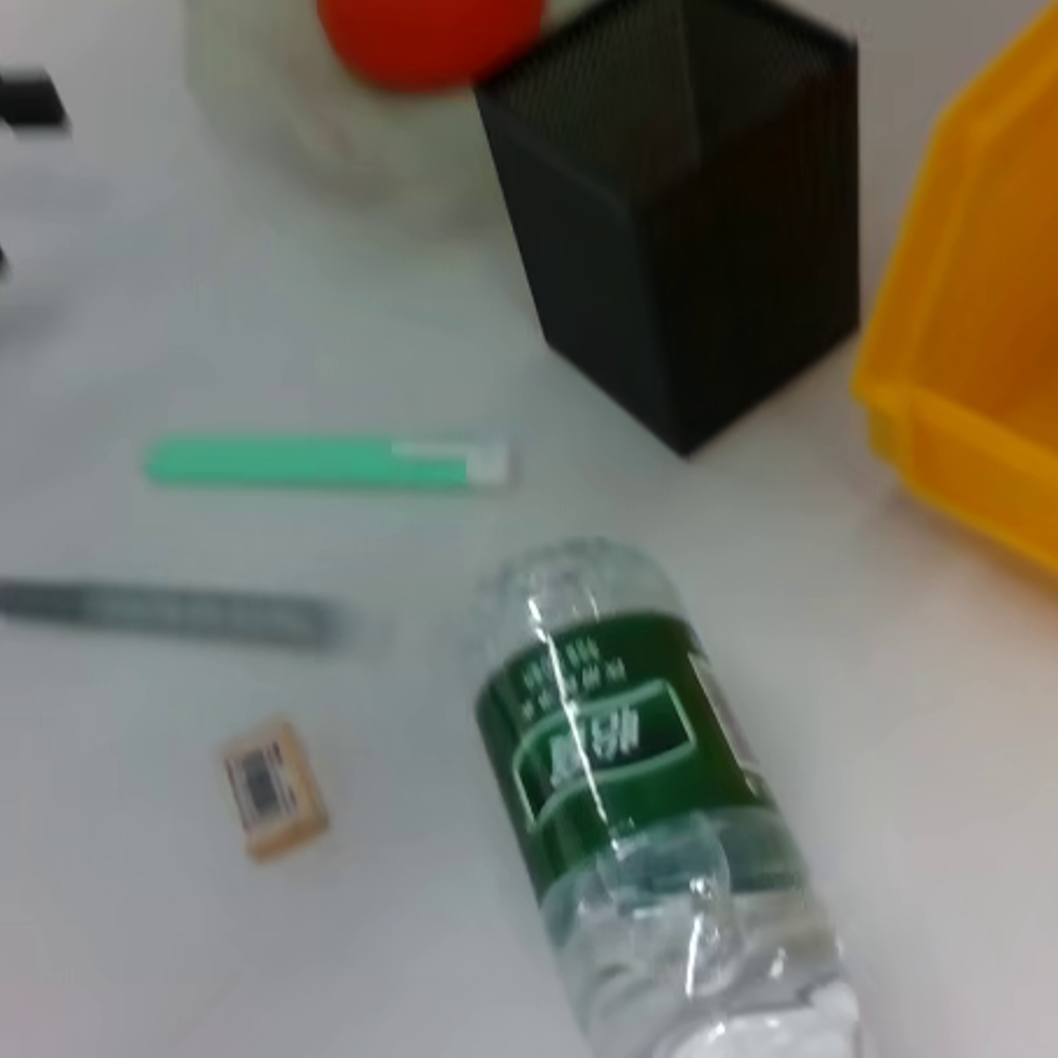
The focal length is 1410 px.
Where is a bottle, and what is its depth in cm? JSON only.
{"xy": [690, 935], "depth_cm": 28.7}
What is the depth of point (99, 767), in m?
0.406
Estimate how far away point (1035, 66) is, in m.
0.321
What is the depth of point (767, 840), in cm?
30.0
